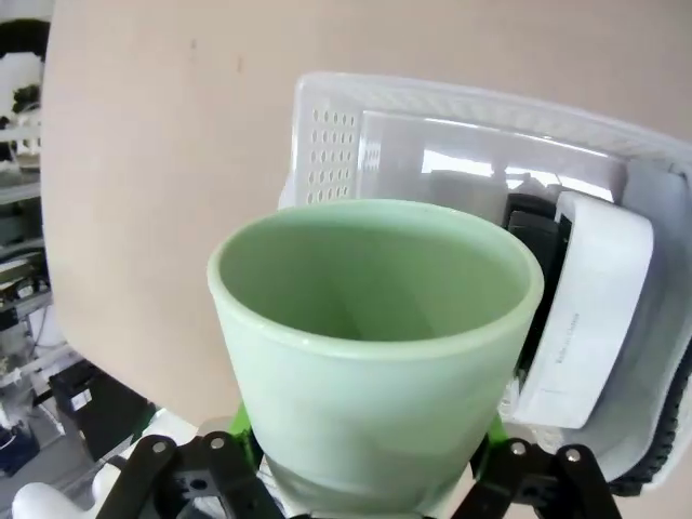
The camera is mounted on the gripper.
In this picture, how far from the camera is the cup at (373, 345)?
Seen from the camera, the cup at (373, 345) lies at a depth of 2.4 inches.

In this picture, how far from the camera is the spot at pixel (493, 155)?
Seen from the camera, the spot at pixel (493, 155) lies at a depth of 9.3 inches.

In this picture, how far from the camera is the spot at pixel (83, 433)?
Seen from the camera, the spot at pixel (83, 433) lies at a depth of 60.1 inches.

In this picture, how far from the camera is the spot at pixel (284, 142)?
Seen from the camera, the spot at pixel (284, 142) lies at a depth of 11.4 inches.

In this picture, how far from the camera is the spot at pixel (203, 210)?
Seen from the camera, the spot at pixel (203, 210) lies at a depth of 13.3 inches.

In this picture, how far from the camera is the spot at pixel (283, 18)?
Seen from the camera, the spot at pixel (283, 18) lies at a depth of 10.2 inches.

